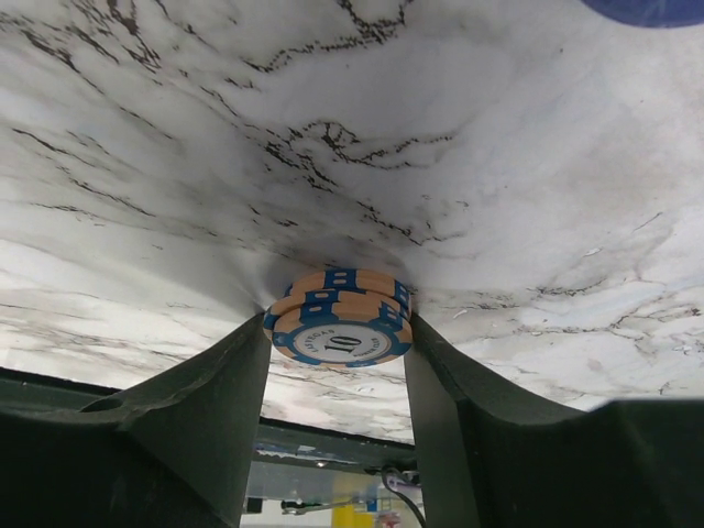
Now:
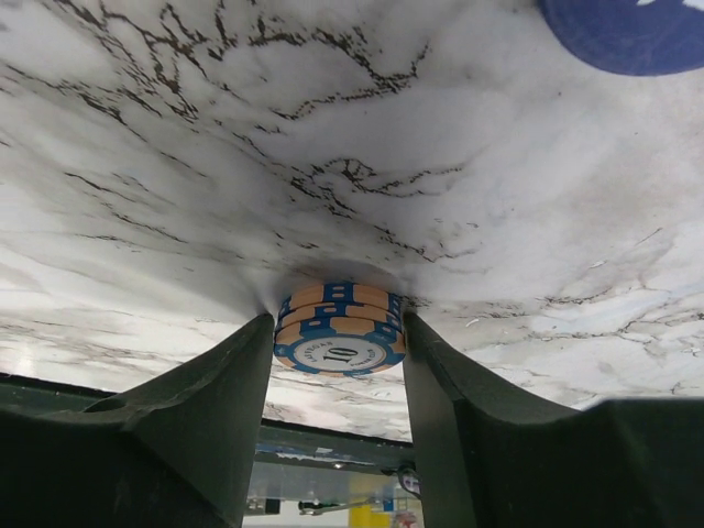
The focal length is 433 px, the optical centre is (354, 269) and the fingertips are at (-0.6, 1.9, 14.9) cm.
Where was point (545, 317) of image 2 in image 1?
[535, 309]
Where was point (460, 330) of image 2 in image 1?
[447, 322]
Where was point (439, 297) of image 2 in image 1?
[426, 285]
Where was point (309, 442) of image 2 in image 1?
[291, 440]
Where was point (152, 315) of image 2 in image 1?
[120, 298]
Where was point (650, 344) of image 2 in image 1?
[642, 341]
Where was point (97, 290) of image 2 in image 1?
[58, 269]
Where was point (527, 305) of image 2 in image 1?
[518, 295]
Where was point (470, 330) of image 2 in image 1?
[457, 322]
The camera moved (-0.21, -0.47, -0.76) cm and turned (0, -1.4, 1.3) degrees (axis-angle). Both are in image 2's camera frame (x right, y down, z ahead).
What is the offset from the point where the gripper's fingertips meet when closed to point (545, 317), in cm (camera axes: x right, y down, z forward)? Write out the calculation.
In image 1: (535, 309)
Lens distortion: small
Corrected for the turn = (535, 309) rotated by (0, 1.4, -1.3) degrees = (548, 305)
Parallax in y = 305 − 317 = -12 px
Pixels from centre = 305 − 269 = 36 px
Depth = (focal length × move down − pixels from centre × move ahead) ÷ parallax = (433 × (-0.47) − 36 × (-0.76)) ÷ (-12) = (-203.51 − (-27.36)) ÷ (-12) = -176.15 ÷ (-12) = 14.7 cm
Right of the camera = (x − centre x) × depth ÷ focal length = (545 − 354) × 14.7 ÷ 433 = 6.5 cm
Down from the camera = (y − centre y) × depth ÷ focal length = (317 − 269) × 14.7 ÷ 433 = 1.6 cm
From the fingertips = (right, down, depth) − fingertips = (6.5, 1.6, 14.7) − (-0.6, 1.9, 14.9) = (7.1, -0.3, -0.2) cm
Between the fingers? no
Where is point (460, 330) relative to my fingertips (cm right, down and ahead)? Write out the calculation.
In image 1: (447, 322)
Lens distortion: small
Corrected for the turn = (447, 322) rotated by (0, 1.4, -1.3) degrees = (459, 320)
Parallax in y = 320 − 330 = -10 px
Pixels from centre = 320 − 269 = 51 px
Depth = (focal length × move down − pixels from centre × move ahead) ÷ parallax = (433 × (-0.47) − 51 × (-0.76)) ÷ (-10) = (-203.51 − (-38.76)) ÷ (-10) = -164.75 ÷ (-10) = 16.5 cm
Right of the camera = (x − centre x) × depth ÷ focal length = (460 − 354) × 16.5 ÷ 433 = 4.0 cm
Down from the camera = (y − centre y) × depth ÷ focal length = (330 − 269) × 16.5 ÷ 433 = 2.3 cm
From the fingertips = (right, down, depth) − fingertips = (4.0, 2.3, 16.5) − (-0.6, 1.9, 14.9) = (4.6, 0.4, 1.6) cm
Between the fingers? maybe
